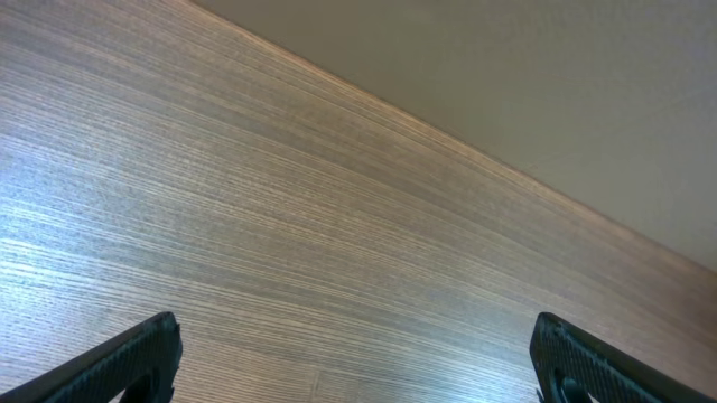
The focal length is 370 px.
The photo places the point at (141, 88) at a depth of 12 inches.
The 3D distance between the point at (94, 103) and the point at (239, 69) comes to 5 inches.
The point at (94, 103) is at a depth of 12 inches.
